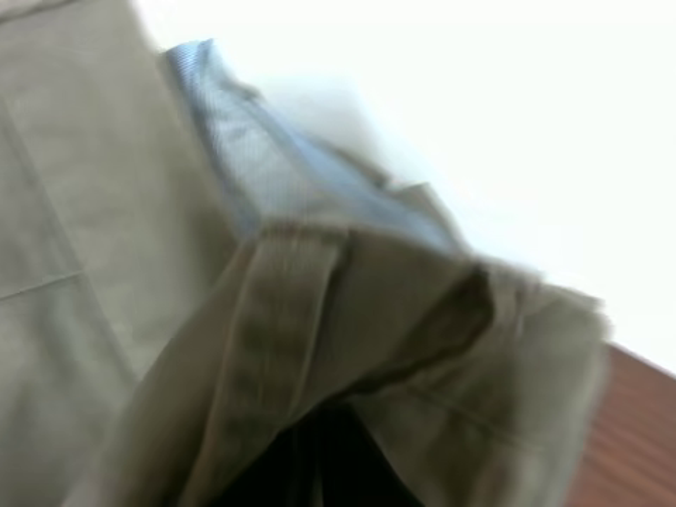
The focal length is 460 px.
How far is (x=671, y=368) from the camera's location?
0.730 feet

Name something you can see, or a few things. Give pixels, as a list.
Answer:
- wrinkled grey-green khaki cotton garment (3, 254)

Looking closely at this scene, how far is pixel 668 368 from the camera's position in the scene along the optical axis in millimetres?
223

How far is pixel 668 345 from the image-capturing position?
21.5cm

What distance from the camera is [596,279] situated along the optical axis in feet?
0.672

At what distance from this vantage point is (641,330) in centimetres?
21.4

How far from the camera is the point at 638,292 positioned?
203mm
